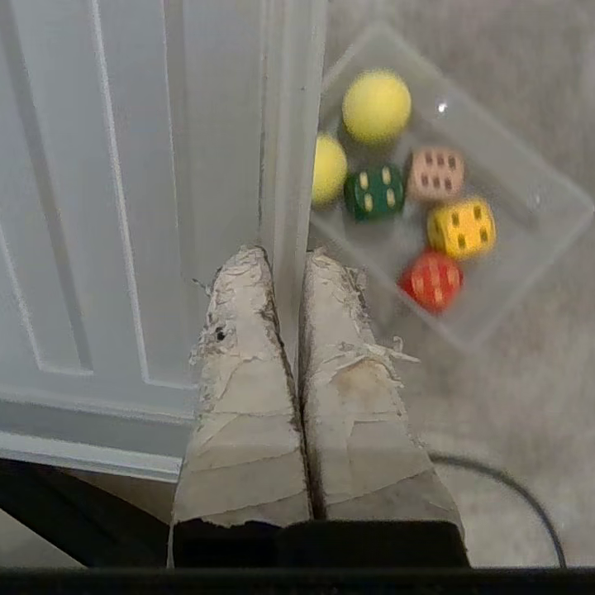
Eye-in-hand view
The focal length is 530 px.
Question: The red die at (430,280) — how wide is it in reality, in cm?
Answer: 5.5 centimetres

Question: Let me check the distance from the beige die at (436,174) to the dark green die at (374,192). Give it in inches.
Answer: 2.4 inches

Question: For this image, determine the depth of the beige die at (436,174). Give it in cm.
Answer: 50.1 centimetres

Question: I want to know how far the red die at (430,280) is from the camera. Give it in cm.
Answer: 50.5 centimetres

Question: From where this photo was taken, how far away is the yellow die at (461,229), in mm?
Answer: 501 millimetres

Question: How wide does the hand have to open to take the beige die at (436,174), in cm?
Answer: 5.4 centimetres

